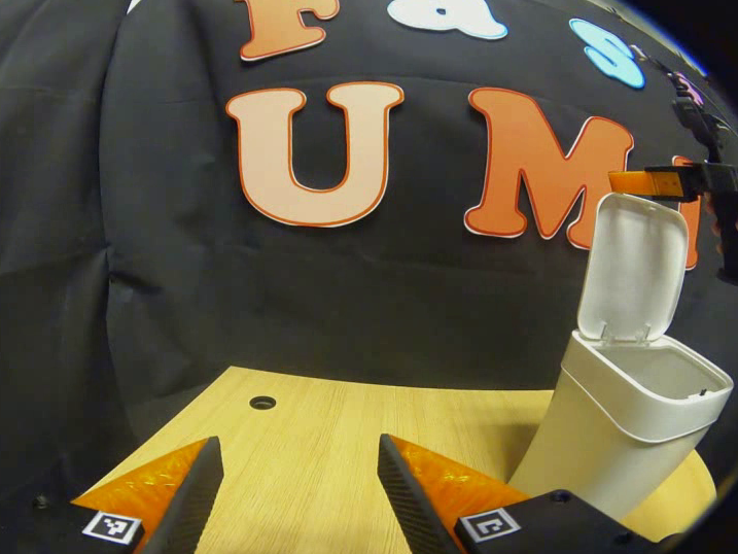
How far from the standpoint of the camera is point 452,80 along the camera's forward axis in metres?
0.45

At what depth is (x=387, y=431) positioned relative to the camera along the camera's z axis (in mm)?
544

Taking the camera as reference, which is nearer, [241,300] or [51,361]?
[51,361]

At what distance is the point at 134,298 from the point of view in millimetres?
526

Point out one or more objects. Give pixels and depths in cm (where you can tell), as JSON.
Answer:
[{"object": "wooden table", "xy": [318, 438], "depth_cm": 51.4}, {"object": "black cloth wall", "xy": [50, 232], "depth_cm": 34.8}, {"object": "white desktop bin", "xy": [617, 438]}]

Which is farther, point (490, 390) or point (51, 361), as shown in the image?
point (490, 390)

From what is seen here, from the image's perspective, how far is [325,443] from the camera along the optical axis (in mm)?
503

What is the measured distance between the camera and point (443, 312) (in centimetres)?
60.8

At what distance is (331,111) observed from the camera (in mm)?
489

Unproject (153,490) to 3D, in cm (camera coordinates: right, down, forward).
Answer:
(-6.7, 8.1, 6.9)

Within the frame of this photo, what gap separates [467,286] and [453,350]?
0.509 feet

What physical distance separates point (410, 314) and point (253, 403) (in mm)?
376

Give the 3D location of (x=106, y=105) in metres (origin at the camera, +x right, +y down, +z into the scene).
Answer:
(-0.460, -0.394, 0.393)

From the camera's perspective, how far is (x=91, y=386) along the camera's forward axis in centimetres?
42.6

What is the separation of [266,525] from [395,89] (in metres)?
0.77

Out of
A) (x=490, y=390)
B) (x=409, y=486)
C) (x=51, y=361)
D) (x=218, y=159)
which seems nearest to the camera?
(x=409, y=486)

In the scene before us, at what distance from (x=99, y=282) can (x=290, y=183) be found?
0.42 m

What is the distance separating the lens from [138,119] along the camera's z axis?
0.44m
